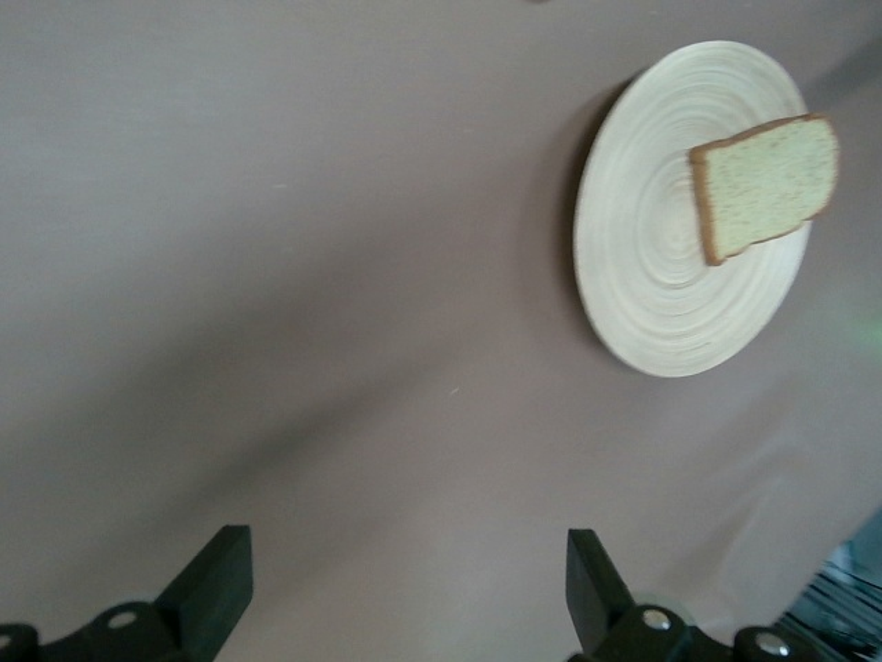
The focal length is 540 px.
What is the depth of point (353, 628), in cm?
47.0
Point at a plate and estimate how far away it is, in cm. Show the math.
Pixel: (671, 313)
Opposite edges: (692, 44), (692, 374)
Size in pixels = 374 - 44 = 330 px
Actual size: about 30.0 cm
Depth = focal length * actual size / size in pixels = 540 * 30.0 / 330 = 49.1 cm
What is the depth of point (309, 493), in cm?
42.0
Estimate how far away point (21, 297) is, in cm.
31.5
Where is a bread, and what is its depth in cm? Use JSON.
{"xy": [766, 178], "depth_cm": 50.5}
